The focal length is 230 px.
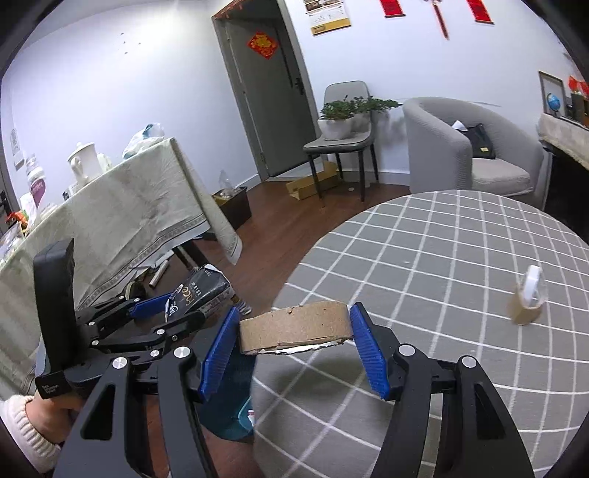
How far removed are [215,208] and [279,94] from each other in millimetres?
2215

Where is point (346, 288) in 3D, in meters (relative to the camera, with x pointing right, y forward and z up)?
(0.051, 0.210, -0.039)

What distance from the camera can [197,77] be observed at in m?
1.496

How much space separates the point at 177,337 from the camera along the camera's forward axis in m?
0.156

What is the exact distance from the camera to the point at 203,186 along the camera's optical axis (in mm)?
591

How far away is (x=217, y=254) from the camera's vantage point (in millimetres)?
1391

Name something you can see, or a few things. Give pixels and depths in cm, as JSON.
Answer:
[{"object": "closed door", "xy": [272, 96], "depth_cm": 209.9}, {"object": "grey armchair", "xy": [471, 147], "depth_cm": 56.0}, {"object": "brown cardboard tape core", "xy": [295, 325], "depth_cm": 9.8}, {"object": "blue bin", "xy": [236, 423], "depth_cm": 51.0}, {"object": "tissue pack", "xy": [201, 291], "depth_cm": 19.9}, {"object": "cream cloth", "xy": [110, 221], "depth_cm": 41.9}]

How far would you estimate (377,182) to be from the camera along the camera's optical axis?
162.9 cm

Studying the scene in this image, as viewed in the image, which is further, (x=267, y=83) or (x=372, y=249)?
(x=267, y=83)

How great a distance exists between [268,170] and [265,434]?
2.527m

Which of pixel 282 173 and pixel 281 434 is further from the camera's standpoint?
pixel 282 173

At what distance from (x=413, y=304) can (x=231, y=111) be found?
2351 mm

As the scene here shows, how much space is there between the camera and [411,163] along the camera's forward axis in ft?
3.376

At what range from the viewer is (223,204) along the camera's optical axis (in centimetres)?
145.9

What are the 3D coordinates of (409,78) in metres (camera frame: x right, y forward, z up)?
(0.759, 1.025, 1.116)

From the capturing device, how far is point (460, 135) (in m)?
0.567

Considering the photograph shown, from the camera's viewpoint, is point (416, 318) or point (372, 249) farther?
point (372, 249)

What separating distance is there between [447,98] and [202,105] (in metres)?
1.959
